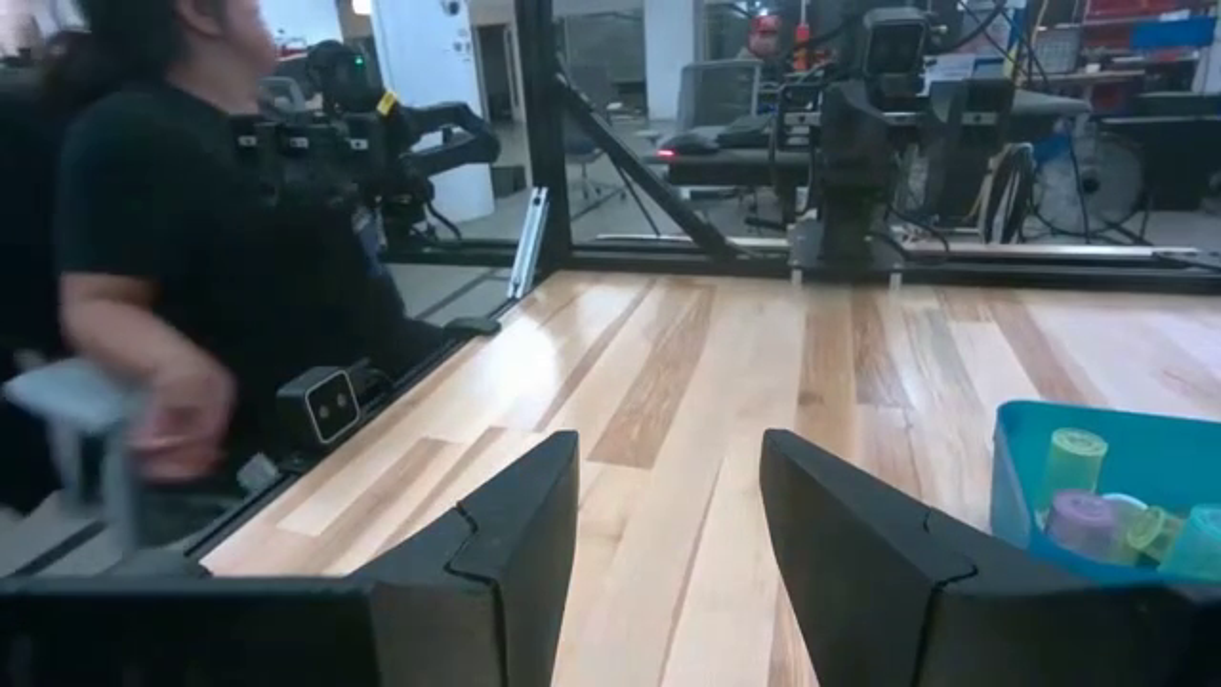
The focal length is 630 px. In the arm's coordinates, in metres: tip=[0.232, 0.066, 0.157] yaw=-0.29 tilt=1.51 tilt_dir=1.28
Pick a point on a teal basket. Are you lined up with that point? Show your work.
Teal basket: pixel (1164, 457)
Going straight down, the gripper lands: below the image
Gap right in the image ≈ 0.266 m
Gap up in the image ≈ 0.171 m
Image right, in the arm's axes = (cos(yaw), sin(yaw)) = (cos(-0.29), sin(-0.29)) = (0.958, -0.286)
Image up, in the arm's axes = (-sin(yaw), cos(yaw)) = (0.286, 0.958)
Move = gap right × image right + gap up × image up = 0.266 × (0.958, -0.286) + 0.171 × (0.286, 0.958) = (0.304, 0.088) m
Target = tip + move = (0.232, 0.066) + (0.304, 0.088) = (0.536, 0.154) m
Distance to move = √(0.304² + 0.088²) = 0.316 m
Lined up (within 0.02 m)? 0.316 ≥ 0.02, so no
